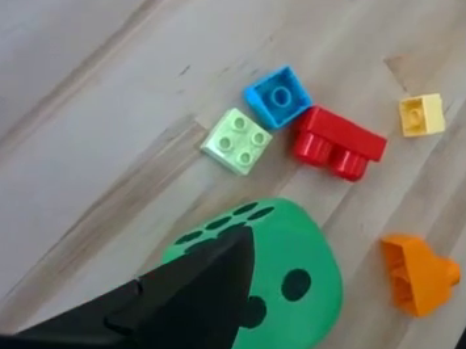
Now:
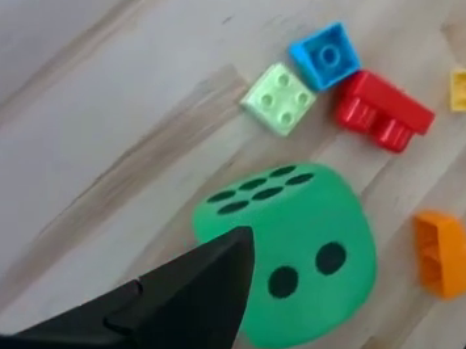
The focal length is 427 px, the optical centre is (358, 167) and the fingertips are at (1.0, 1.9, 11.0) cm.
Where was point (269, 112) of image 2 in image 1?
[228, 153]
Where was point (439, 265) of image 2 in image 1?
[409, 285]
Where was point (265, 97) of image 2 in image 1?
[223, 140]
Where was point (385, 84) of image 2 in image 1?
[336, 118]
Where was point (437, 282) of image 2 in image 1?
[410, 302]
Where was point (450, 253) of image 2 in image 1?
[418, 272]
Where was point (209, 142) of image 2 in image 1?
[174, 187]
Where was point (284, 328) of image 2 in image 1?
out of view
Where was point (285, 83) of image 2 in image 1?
[241, 125]
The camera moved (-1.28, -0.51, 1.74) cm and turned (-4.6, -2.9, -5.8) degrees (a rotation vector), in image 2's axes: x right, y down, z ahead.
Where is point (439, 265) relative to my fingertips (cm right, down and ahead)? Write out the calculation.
Match in image 1: (409, 285)
Lens distortion: small
Corrected for the turn = (409, 285) rotated by (4.6, 2.9, 5.8) degrees = (419, 255)
Disparity in x = 419 - 439 = -20 px
Pixels from centre = 419 - 358 = 61 px
Depth = (focal length × move right - pixels from centre × move ahead) / disparity = (427 × (-1.28) - 61 × 1.74) / (-20) = (-546.56 - 106.14) / (-20) = -652.7 / (-20) = 32.6 cm
Right of the camera = (x - centre x) × depth / focal length = (439 - 358) × 32.6 / 427 = 6.2 cm
Down from the camera = (y - centre y) × depth / focal length = (265 - 167) × 32.6 / 427 = 7.5 cm
Offset = (right, down, depth) - fingertips = (6.2, 7.5, 32.6) - (1.0, 1.9, 11.0) = (5.2, 5.6, 21.6) cm
Would closing now pinch that exact spot? no
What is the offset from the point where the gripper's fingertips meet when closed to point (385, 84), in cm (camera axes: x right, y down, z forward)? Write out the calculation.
Match in image 1: (336, 118)
Lens distortion: small
Corrected for the turn = (336, 118) rotated by (4.6, 2.9, 5.8) degrees = (364, 82)
Disparity in x = 364 - 385 = -21 px
Pixels from centre = 364 - 358 = 6 px
Depth = (focal length × move right - pixels from centre × move ahead) / disparity = (427 × (-1.28) - 6 × 1.74) / (-21) = (-546.56 - 10.44) / (-21) = -557 / (-21) = 26.5 cm
Right of the camera = (x - centre x) × depth / focal length = (385 - 358) × 26.5 / 427 = 1.7 cm
Down from the camera = (y - centre y) × depth / focal length = (84 - 167) × 26.5 / 427 = -5.2 cm
Offset = (right, down, depth) - fingertips = (1.7, -5.2, 26.5) - (1.0, 1.9, 11.0) = (0.7, -7.1, 15.5) cm
Would closing now pinch that exact spot? no
